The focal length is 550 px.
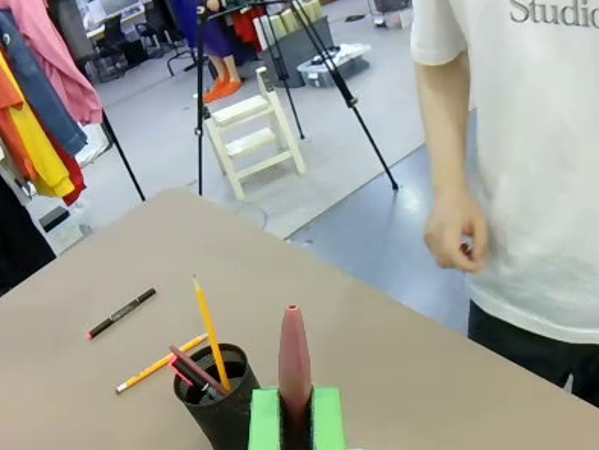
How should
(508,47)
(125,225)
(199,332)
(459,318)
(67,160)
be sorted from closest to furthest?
(508,47) → (199,332) → (125,225) → (459,318) → (67,160)

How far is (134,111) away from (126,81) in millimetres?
1715

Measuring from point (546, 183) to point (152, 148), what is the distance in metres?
3.971

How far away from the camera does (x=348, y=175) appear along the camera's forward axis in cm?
296.1

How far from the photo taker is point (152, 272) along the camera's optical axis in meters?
0.927

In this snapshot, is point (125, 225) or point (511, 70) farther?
point (125, 225)

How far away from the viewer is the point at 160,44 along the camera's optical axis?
251.70 inches

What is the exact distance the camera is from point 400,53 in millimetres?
4453

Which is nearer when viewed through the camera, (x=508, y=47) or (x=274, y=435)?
(x=274, y=435)

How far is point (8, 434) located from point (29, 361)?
0.514 feet

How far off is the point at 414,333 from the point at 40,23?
1.918 meters

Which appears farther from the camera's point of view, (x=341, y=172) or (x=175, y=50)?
(x=175, y=50)

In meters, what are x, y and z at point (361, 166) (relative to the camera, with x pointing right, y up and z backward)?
(0.336, 0.322, -3.007)

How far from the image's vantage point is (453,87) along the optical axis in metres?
0.708

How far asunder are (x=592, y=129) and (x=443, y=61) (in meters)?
0.237

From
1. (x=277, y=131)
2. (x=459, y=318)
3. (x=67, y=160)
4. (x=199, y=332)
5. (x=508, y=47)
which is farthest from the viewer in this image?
(x=277, y=131)

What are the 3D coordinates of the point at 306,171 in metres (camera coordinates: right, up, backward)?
(0.040, 0.309, -3.146)

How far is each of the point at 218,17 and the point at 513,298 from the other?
432.0cm

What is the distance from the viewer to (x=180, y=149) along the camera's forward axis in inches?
158.72

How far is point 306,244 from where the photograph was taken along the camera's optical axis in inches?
100.15

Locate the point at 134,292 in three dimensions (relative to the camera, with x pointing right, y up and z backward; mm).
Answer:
(-275, -110, -890)

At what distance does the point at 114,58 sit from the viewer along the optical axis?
6285mm

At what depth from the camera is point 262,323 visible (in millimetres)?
737
